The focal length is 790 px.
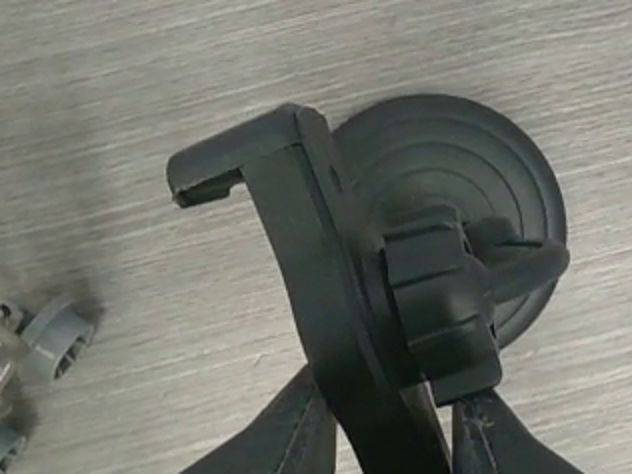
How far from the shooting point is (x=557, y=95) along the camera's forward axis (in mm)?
325

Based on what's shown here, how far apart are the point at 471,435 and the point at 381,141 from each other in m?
0.221

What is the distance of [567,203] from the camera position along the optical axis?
0.324m

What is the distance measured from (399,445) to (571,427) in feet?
0.752

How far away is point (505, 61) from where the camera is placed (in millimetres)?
326

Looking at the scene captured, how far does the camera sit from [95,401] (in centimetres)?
33.1

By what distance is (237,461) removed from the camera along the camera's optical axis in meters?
0.097

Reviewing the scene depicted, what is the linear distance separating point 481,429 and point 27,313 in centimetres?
26.5

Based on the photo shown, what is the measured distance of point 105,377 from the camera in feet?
1.086

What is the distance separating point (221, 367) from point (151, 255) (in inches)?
2.13

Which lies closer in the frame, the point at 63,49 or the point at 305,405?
the point at 305,405

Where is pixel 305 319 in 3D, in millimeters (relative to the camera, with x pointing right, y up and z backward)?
(-2, -13, -123)

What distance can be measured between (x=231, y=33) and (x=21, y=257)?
0.408ft

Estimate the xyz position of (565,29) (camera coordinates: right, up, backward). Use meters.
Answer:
(0.104, 0.087, -0.325)

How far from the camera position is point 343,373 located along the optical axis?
12.3cm

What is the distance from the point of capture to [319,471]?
114 mm

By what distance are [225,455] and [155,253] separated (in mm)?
239

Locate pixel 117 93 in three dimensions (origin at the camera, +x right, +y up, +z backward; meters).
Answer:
(-0.079, 0.057, -0.331)

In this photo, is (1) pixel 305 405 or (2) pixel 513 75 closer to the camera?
(1) pixel 305 405

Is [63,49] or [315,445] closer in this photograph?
[315,445]

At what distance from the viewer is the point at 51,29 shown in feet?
1.090
